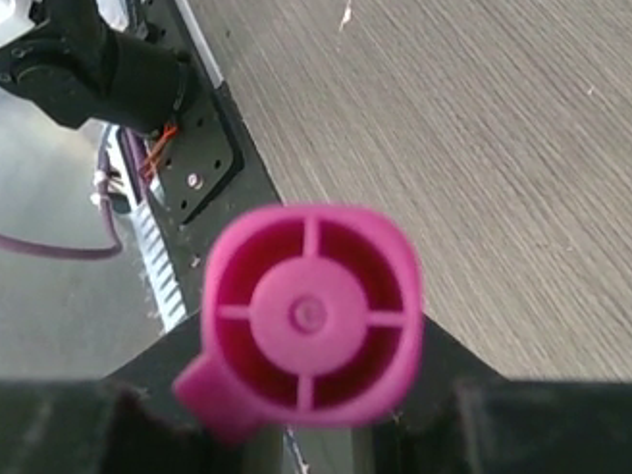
Hey, how wide's the pink-capped marker at (315, 291)? Give it in m.
The pink-capped marker at (315, 291): about 0.019 m.
How far back from the lens is the pink-capped marker at (315, 291)? Give it in m.
0.064 m.
